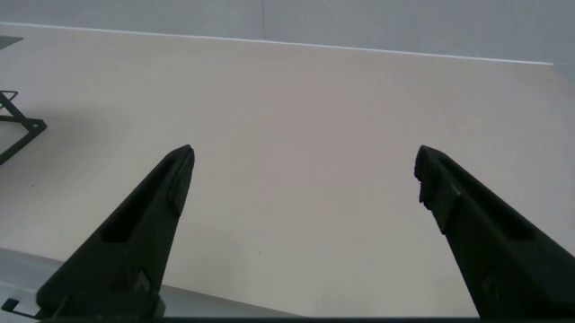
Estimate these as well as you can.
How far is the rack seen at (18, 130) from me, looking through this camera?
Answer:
44.5 centimeters
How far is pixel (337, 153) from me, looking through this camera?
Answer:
40.8 centimeters
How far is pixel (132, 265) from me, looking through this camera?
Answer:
7.1 centimeters
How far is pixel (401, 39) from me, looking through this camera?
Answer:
65.7 centimeters
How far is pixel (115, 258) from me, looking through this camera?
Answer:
6.8 centimeters
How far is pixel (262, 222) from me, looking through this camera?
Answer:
33.4 centimeters
